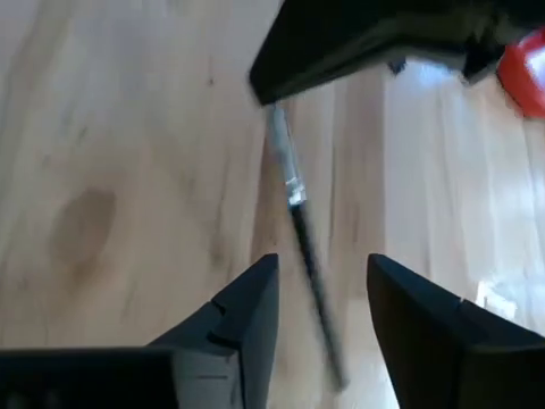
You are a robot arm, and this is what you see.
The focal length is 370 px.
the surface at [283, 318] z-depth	16.2 cm
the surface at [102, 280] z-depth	12.7 cm
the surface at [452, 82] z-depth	30.4 cm
